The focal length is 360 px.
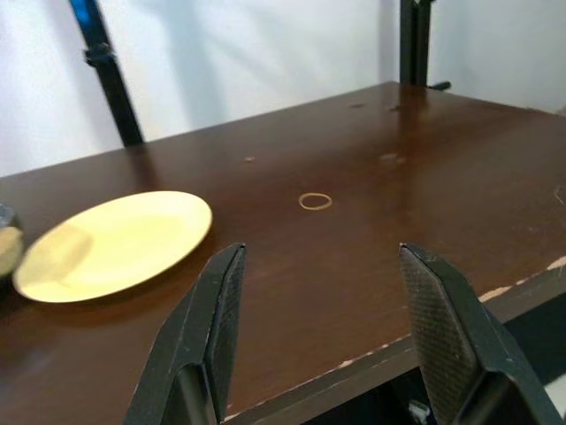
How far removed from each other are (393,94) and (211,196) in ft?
1.711

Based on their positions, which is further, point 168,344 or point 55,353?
point 55,353

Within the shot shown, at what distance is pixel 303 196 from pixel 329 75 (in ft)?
1.762

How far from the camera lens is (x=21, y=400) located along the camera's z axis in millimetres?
225

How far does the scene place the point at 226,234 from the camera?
36.3cm

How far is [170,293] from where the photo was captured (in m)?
0.293

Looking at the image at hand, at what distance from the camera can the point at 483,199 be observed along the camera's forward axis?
35.9 cm

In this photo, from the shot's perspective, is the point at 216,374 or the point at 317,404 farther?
the point at 317,404

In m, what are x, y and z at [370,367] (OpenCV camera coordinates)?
(0.056, 0.101, 0.224)

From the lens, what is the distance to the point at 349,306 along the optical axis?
0.259 metres

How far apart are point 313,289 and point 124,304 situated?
0.504ft

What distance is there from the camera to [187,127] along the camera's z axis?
2.586ft

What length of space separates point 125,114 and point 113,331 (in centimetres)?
51.5

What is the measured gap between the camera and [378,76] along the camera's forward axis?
2.914ft

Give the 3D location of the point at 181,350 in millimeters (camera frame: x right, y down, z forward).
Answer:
(-19, 27, 68)

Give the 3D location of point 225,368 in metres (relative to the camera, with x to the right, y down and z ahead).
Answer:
(-0.012, 0.035, 0.078)

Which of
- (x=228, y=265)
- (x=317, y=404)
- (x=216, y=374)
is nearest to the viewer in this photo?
(x=216, y=374)

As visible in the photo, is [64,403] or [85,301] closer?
[64,403]

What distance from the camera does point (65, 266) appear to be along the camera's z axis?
0.347 meters

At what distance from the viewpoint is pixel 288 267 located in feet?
1.005

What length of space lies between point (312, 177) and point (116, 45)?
19.53 inches

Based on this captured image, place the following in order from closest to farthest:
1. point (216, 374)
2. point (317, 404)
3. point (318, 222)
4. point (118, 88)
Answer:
point (216, 374)
point (317, 404)
point (318, 222)
point (118, 88)

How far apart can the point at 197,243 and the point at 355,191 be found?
0.188 metres
